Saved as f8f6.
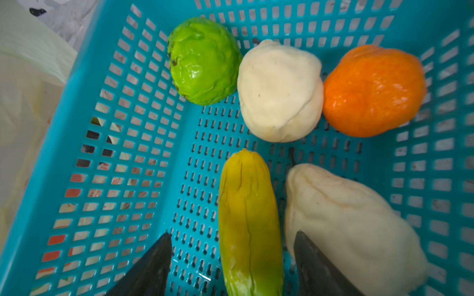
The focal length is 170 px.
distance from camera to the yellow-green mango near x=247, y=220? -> 109 mm from the camera.
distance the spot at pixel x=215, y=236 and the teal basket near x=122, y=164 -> ~110 mm
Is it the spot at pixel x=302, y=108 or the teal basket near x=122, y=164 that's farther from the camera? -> The teal basket near x=122, y=164 is deeper.
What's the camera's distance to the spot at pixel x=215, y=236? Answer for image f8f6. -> About 168 mm.
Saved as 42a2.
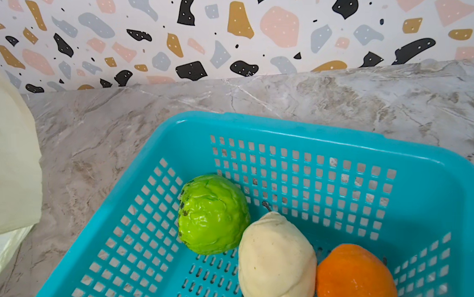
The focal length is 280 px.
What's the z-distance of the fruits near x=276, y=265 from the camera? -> It's about 207 mm away.
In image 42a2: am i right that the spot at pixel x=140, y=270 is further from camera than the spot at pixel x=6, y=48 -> no
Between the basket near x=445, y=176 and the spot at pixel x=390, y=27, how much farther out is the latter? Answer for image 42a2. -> It's 221 mm farther away.
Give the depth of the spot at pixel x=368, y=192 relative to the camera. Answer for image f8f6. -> 94 mm from the camera.
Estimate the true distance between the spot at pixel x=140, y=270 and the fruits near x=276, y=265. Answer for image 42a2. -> My estimate is 132 mm.
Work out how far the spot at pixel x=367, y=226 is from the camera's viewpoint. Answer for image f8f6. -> Around 80 mm.
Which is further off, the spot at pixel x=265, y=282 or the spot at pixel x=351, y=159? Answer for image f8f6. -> The spot at pixel x=351, y=159, I'd say.
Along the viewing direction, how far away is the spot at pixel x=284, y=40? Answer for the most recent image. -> Estimated at 458 mm.
